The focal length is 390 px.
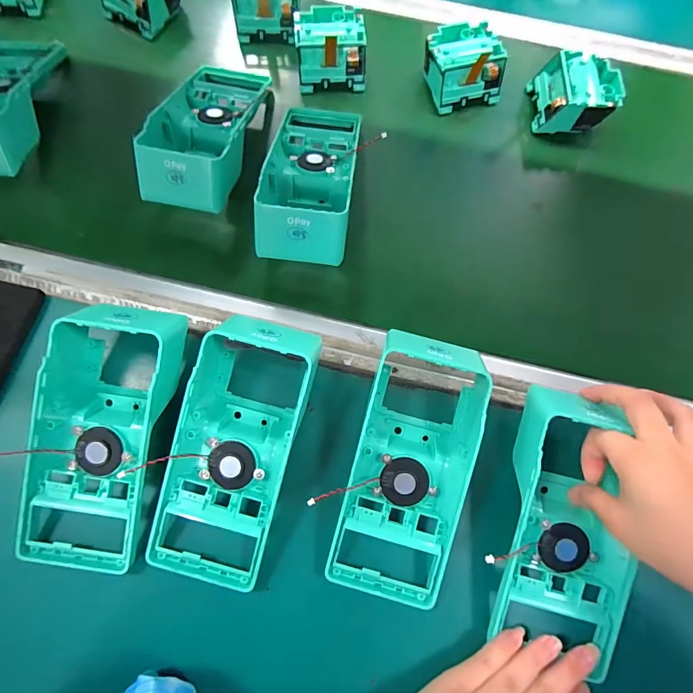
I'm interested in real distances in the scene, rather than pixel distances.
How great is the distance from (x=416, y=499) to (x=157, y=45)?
575 mm

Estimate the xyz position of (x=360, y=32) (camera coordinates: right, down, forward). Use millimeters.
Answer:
(15, -336, 414)

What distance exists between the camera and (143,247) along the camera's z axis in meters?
0.370

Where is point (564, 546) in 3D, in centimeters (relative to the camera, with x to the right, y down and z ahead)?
(15.4, 14.0, 27.2)

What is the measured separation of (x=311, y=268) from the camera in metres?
0.368

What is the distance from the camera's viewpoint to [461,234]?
423 millimetres

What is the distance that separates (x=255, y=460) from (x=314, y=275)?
174mm

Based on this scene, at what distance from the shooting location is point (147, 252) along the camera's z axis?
14.53 inches

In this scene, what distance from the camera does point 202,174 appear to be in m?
0.342

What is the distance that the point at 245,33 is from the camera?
0.447m

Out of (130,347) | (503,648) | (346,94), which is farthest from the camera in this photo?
(346,94)

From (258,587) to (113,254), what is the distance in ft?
1.033

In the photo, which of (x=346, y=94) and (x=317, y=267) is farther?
(x=346, y=94)

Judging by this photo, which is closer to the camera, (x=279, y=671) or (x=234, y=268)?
(x=279, y=671)

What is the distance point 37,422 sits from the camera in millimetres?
276

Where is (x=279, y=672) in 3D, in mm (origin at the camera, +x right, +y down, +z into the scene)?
(-45, 221, 263)

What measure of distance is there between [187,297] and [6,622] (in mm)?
316

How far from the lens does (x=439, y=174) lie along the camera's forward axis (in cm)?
42.0

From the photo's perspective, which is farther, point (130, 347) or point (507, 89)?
point (507, 89)

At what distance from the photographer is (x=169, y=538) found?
0.286 m

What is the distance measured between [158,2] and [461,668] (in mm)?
688

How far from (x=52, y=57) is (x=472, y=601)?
2.103 feet

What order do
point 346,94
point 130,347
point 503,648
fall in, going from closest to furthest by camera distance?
point 503,648 < point 130,347 < point 346,94
